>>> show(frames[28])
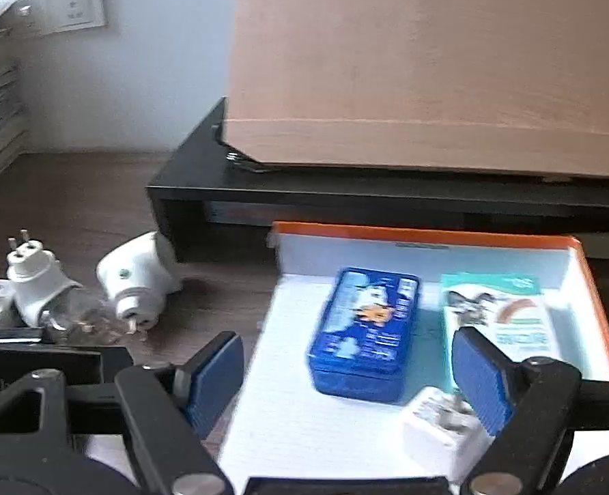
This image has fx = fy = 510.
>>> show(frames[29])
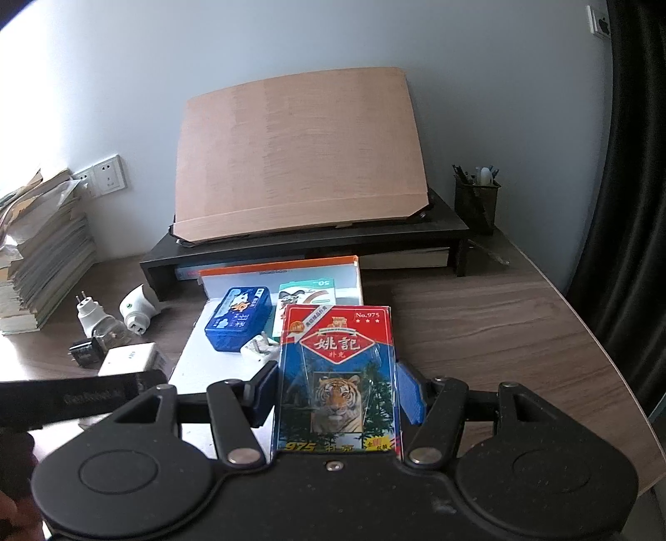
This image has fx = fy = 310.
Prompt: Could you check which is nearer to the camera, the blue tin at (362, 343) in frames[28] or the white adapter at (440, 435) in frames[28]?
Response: white adapter

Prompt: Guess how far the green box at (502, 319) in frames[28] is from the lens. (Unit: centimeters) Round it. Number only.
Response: 31

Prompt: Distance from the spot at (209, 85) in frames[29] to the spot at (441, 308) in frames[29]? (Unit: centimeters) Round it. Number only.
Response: 55

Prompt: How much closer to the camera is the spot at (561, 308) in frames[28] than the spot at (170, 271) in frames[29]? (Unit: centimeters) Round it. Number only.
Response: 14

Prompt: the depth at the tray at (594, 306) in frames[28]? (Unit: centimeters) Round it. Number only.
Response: 29

